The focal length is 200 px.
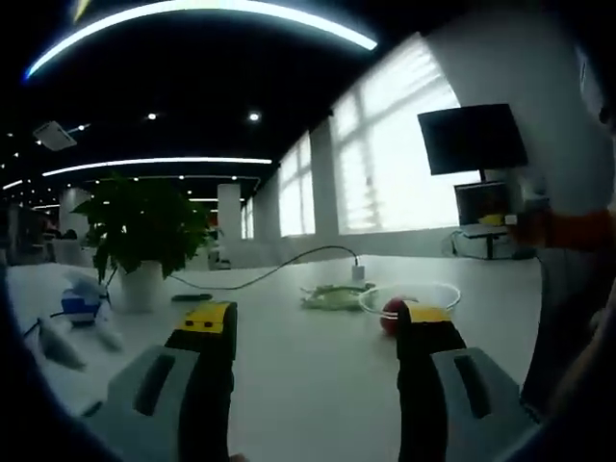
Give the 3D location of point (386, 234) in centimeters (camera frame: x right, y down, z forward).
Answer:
(67.4, 13.2, 183.3)

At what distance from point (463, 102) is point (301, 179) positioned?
2.870 meters

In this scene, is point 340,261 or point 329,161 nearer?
point 340,261

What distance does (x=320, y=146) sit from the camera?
9.560ft

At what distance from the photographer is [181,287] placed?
0.590m

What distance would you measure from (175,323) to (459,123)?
137.3 cm

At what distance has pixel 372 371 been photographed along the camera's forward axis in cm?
18.6

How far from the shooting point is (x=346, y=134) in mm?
2361

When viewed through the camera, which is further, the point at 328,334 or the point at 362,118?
the point at 362,118

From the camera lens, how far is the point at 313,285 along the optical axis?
0.663 m

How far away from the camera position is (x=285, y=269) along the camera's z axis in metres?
1.056

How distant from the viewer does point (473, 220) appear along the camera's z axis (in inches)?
32.58

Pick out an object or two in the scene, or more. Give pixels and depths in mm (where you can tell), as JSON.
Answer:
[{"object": "clear container", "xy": [410, 296]}, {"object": "white tabletop", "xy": [289, 356], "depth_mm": 236}, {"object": "green lid", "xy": [332, 297], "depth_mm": 503}, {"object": "white cable", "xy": [279, 269]}, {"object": "red tomato", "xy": [393, 314], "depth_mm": 221}, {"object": "dark monitor", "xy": [472, 140], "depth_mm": 768}]

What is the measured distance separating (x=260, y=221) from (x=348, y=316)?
580.0 cm

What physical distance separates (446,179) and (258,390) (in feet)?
5.243

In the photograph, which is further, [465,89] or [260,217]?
[260,217]

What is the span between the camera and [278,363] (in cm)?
21.8

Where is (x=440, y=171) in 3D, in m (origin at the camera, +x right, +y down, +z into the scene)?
(0.641, -0.247, 0.877)
